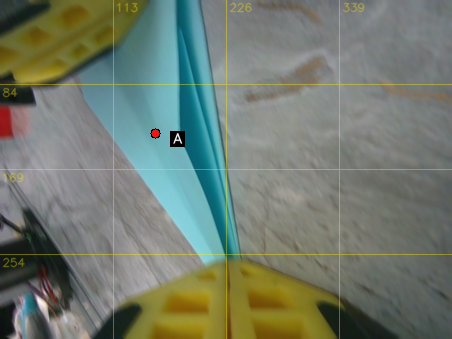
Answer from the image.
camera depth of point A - 11 centimeters
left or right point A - Left
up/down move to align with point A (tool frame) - Up: 4 centimeters
